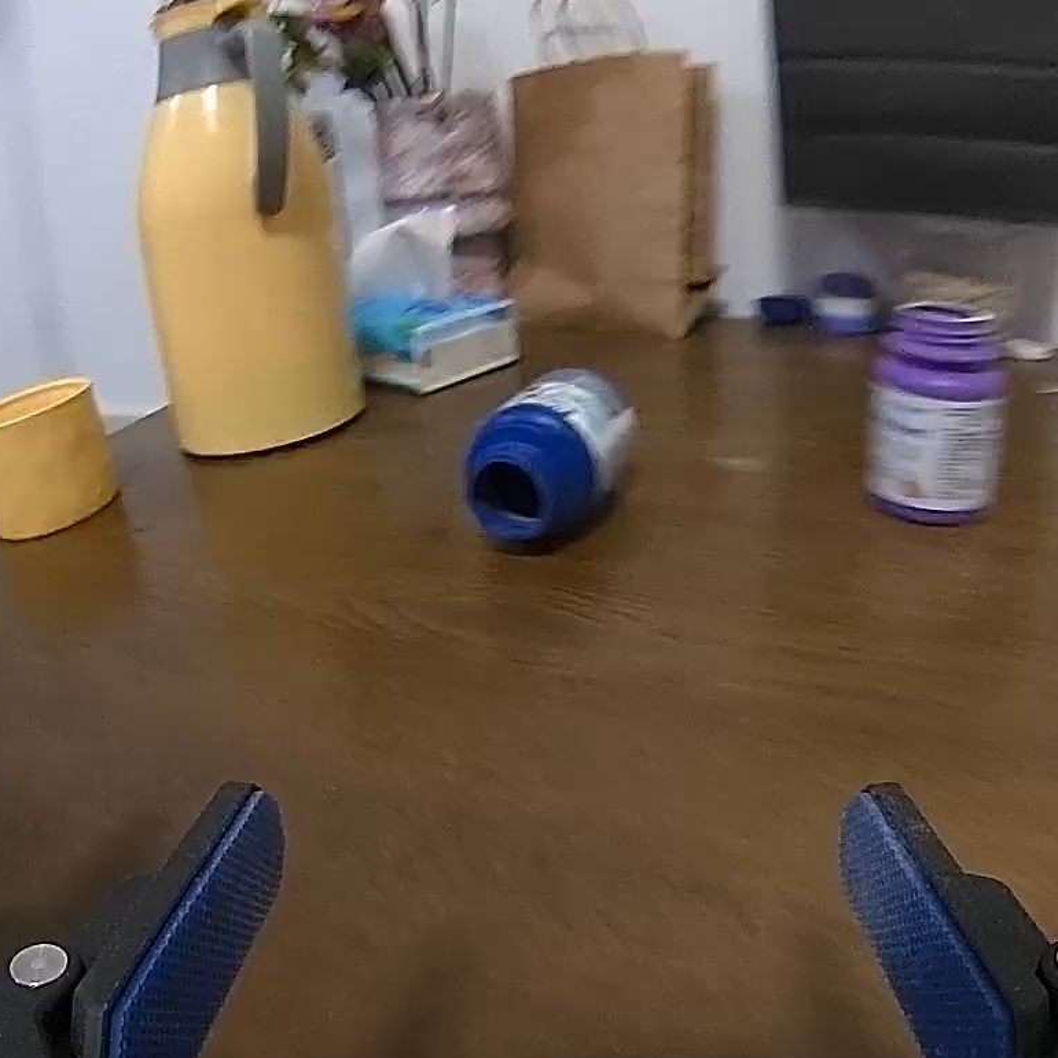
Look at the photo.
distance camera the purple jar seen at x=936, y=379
~350 mm

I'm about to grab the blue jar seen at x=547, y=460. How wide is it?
~64 mm

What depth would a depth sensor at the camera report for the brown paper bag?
~694 mm

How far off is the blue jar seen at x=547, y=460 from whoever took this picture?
~365 mm

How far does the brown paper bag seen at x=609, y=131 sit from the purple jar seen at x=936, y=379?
~478 mm

